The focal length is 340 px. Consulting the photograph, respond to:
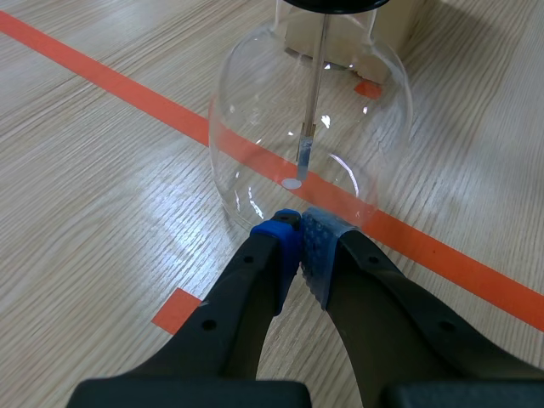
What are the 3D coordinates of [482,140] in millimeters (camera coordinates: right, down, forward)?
(146, -49, 233)

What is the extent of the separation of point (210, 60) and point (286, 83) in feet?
0.220

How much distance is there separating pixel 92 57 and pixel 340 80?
0.199m

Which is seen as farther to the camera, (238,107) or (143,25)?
(143,25)

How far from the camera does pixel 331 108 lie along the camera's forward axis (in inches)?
9.63

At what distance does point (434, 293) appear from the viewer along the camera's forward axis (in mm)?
169

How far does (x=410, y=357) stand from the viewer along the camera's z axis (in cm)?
7.0

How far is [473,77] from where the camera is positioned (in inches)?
10.78

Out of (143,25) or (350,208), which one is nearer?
(350,208)

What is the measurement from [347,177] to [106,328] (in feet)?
0.508

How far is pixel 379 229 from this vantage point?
189mm

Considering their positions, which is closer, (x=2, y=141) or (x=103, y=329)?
(x=103, y=329)

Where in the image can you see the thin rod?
(314, 86)

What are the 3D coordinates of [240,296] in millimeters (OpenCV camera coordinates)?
(-8, 20, 77)

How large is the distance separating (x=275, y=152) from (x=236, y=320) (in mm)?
159

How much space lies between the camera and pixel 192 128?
226 mm

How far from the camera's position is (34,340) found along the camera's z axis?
149 mm

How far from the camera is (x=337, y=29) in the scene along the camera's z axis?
0.341ft
